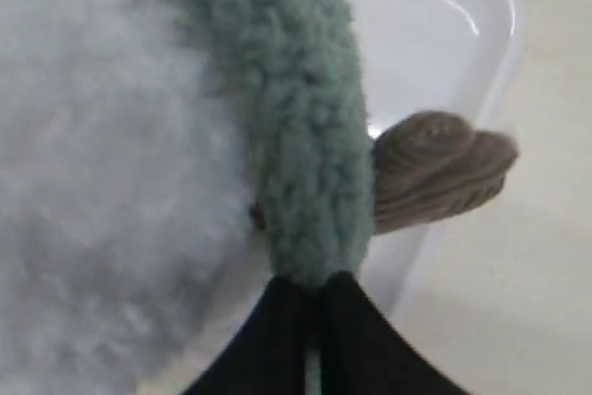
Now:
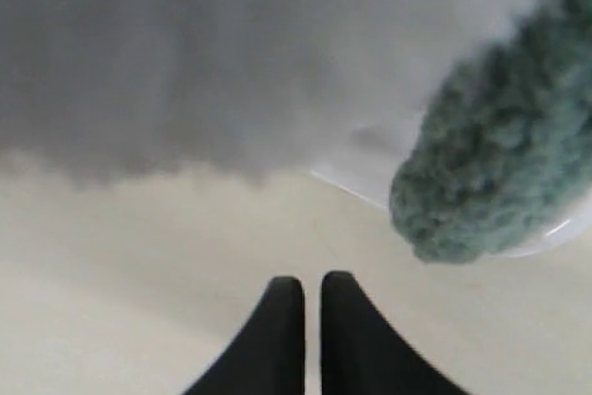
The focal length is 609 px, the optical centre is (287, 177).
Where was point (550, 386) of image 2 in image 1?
out of view
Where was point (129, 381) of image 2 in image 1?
out of view
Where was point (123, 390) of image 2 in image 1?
out of view
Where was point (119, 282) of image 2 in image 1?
out of view
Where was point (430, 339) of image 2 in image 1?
out of view
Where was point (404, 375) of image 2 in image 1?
on the gripper
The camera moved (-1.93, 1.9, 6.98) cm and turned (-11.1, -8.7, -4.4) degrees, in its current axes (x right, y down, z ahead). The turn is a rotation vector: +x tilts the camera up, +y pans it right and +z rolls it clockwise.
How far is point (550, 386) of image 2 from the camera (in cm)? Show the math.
Match in image 1: out of view, so can't triangulate
Estimated depth ≈ 21.3 cm
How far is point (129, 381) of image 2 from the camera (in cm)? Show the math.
Match in image 1: out of view, so can't triangulate
Estimated depth ≈ 23.0 cm
